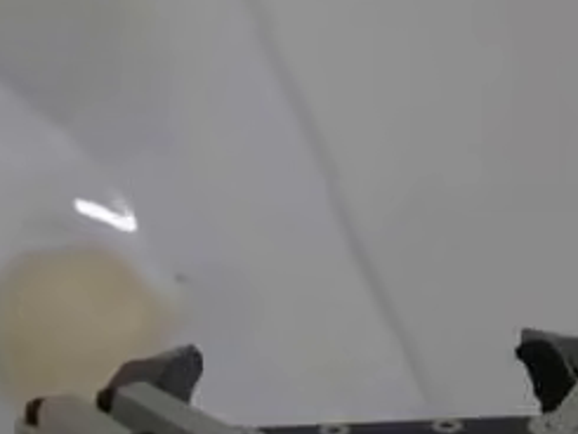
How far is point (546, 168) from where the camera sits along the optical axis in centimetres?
51.3

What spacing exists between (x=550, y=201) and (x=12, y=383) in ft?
1.16

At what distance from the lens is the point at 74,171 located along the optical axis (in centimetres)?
38.1

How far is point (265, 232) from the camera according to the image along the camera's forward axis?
48.2 centimetres

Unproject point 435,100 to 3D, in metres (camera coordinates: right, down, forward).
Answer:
(0.104, -0.084, 0.550)

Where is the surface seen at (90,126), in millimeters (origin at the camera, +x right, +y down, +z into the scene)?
(-102, -47, 405)

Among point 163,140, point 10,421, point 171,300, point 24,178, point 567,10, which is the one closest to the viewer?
point 10,421

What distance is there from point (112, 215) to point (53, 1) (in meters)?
0.12

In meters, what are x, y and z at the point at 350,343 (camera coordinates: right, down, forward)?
(0.039, 0.080, 0.503)

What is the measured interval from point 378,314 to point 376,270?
38mm

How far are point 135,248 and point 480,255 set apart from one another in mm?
262

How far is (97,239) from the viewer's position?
14.98 inches

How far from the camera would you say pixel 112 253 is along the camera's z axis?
38.4 cm

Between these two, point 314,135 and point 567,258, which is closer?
point 567,258

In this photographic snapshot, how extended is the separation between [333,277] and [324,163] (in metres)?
0.09

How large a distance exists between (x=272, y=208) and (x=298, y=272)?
0.141 ft

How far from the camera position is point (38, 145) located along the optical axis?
369 mm

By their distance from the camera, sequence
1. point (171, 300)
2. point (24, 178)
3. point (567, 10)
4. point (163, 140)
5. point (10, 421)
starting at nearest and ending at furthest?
point (10, 421)
point (24, 178)
point (171, 300)
point (163, 140)
point (567, 10)

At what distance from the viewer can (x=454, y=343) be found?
1.877ft

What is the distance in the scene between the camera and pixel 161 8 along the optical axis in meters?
0.48

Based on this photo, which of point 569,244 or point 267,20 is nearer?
point 569,244

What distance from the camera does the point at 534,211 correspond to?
0.52 metres

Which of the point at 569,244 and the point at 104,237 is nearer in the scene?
the point at 104,237
